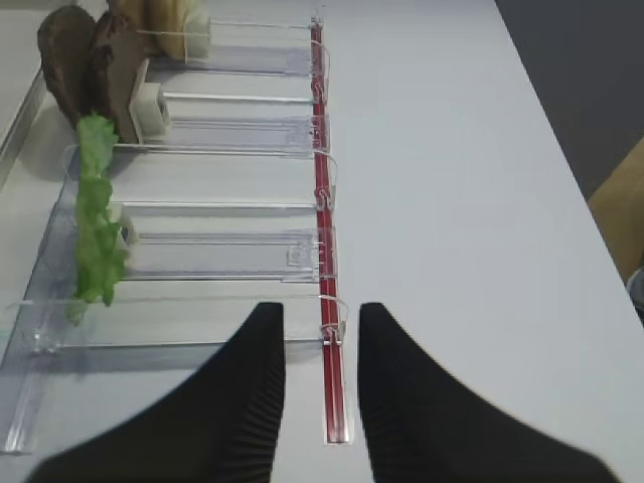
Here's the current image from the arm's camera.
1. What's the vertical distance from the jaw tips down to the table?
about 0.173 m
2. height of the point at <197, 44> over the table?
about 0.026 m
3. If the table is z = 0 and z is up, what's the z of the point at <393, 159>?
about 0.000 m
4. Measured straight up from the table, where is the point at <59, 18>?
about 0.096 m
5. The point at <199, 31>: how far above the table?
about 0.037 m
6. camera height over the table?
about 0.286 m
